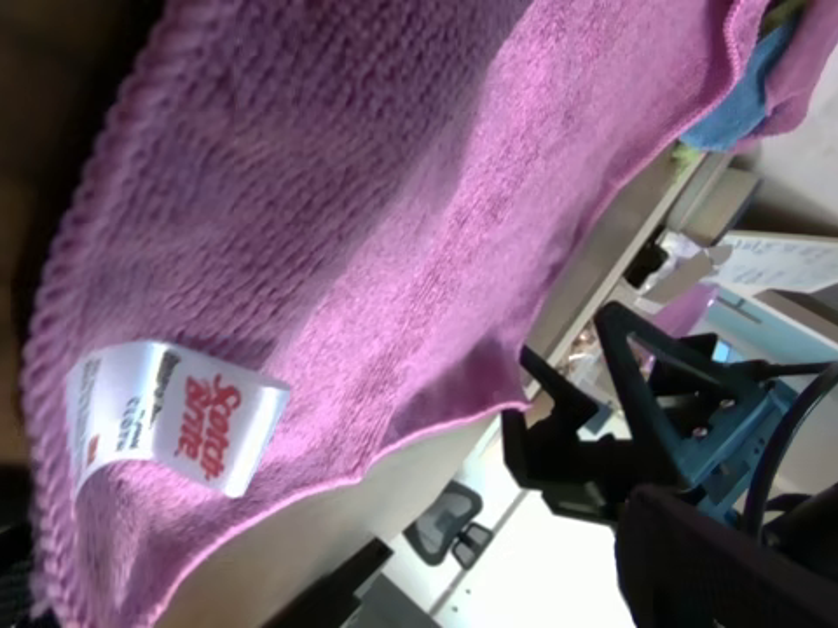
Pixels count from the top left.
Input: If each half of the frame held a separate inventory, which half's inventory, right or left, would contain the white tag located at x=168, y=407?
Output: left
Input: To slide the white tag located at x=168, y=407 away from the centre of the photo, which side of it should you push on, left or right?
Output: right
